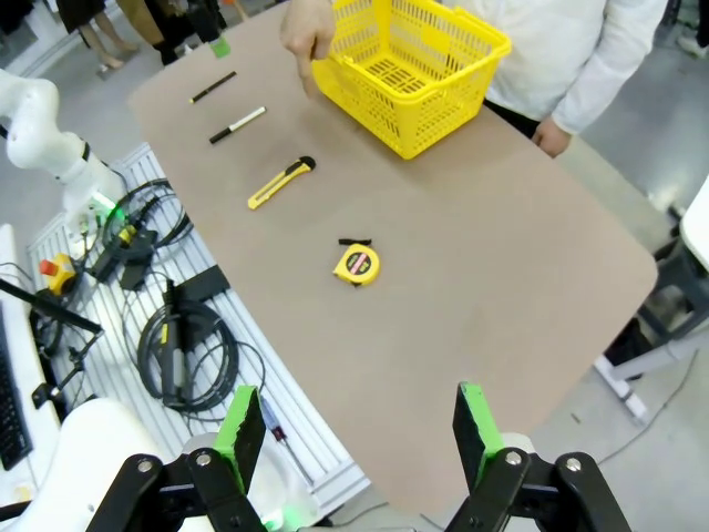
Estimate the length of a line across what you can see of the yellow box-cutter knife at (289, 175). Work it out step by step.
Real span ≈ 14.8 cm
Edges: (248, 204), (312, 159)
Span in the image = √((312 − 248)² + (204 − 159)²) = 78 px
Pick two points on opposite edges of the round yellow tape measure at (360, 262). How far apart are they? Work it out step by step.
Real span ≈ 6.3 cm
Edges: (339, 261), (379, 263)
Span in the image = √((379 − 339)² + (263 − 261)²) = 40 px
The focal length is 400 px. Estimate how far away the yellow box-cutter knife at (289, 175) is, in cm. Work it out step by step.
Depth = focal length × real span / span in the image = 400 × 14.8 / 78 = 75.9 cm
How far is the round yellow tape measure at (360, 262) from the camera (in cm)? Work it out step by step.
Depth = focal length × real span / span in the image = 400 × 6.3 / 40 = 63.0 cm
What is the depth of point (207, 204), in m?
0.780
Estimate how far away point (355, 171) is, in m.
0.718
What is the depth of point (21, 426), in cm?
75.0
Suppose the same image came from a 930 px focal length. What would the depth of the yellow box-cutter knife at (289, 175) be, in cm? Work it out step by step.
Depth = focal length × real span / span in the image = 930 × 14.8 / 78 = 176.5 cm
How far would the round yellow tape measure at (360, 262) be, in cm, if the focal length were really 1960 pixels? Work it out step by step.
Depth = focal length × real span / span in the image = 1960 × 6.3 / 40 = 308.7 cm
